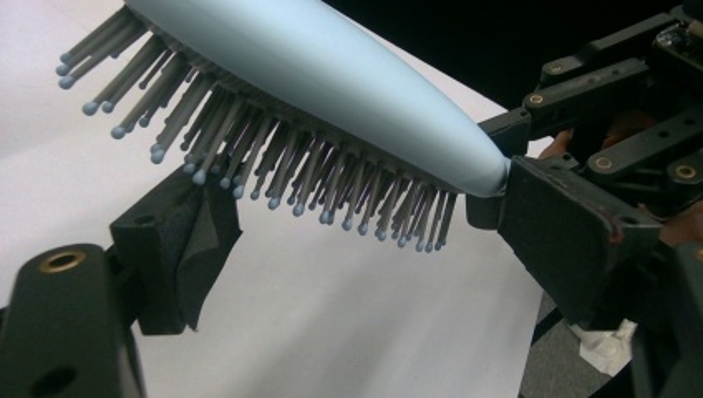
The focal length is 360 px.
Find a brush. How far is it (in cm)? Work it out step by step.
Pixel: (365, 156)
Edge pixels: (80, 42), (508, 167)
Span in the image = sqrt((508 - 80)^2 + (167 - 42)^2) = 446 px
Actual span: about 10.0 cm
Distance = focal length * actual span / span in the image = 360 * 10.0 / 446 = 8.1 cm
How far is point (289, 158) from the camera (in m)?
0.08
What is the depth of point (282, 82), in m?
0.07
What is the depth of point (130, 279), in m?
0.07
